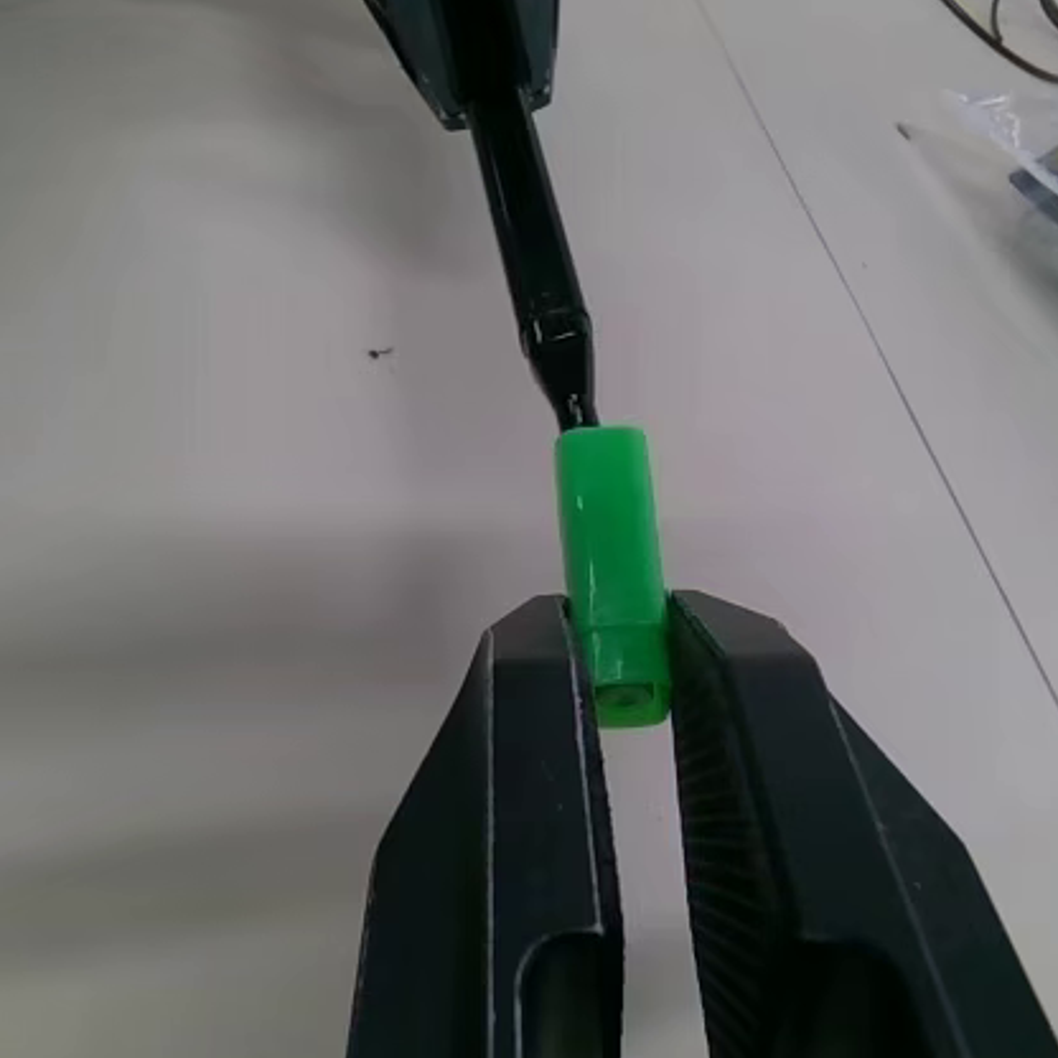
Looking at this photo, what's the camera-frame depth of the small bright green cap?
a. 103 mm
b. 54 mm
a
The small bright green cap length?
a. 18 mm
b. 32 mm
b
